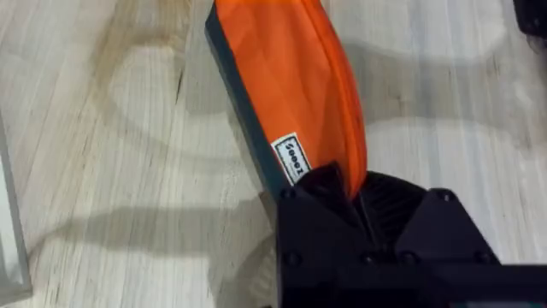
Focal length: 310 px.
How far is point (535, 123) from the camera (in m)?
0.347
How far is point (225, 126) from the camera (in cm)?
26.7
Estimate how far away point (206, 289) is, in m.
0.228
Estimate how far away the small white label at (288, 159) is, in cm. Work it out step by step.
Actual size: about 1.8 cm
Edge pixels: (280, 164), (304, 152)
Size in the image = sqrt((304 - 280)^2 + (164 - 152)^2) = 27 px
Distance = focal length * actual size / size in the image = 310 * 1.8 / 27 = 20.7 cm
